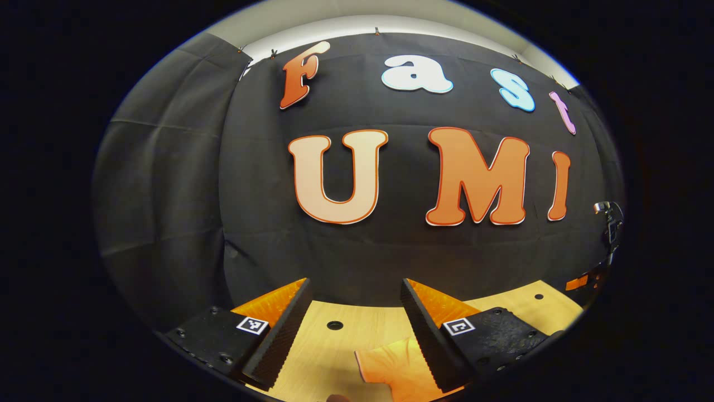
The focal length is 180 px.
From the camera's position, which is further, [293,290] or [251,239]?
[251,239]

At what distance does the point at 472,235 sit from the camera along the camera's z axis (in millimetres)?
464

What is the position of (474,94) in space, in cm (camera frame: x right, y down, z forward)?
(36.0, -39.0, 35.2)

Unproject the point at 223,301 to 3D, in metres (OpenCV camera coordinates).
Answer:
(-0.529, 0.425, 0.456)

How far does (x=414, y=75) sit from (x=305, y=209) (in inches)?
24.67

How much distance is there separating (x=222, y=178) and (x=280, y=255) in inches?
15.17

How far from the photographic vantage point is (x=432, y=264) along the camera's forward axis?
517 millimetres

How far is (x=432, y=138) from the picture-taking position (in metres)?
0.432

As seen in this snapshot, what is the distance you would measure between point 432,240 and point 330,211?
0.332 metres

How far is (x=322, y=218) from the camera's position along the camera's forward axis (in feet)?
1.851

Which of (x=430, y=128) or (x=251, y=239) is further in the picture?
(x=251, y=239)

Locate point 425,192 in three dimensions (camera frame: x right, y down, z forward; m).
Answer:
(0.191, -0.043, 0.475)

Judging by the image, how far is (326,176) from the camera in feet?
1.795

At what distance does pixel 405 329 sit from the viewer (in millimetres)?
432

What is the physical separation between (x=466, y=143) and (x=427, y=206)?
0.789 feet

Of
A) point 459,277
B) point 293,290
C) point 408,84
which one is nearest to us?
point 293,290

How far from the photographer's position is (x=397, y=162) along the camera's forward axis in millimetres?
478

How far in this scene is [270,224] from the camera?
1.862ft

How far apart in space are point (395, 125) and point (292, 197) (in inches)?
16.62

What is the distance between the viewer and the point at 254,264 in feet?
1.817

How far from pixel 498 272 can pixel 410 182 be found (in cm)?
49.6

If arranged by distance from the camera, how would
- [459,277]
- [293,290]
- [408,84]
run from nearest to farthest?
[293,290], [408,84], [459,277]
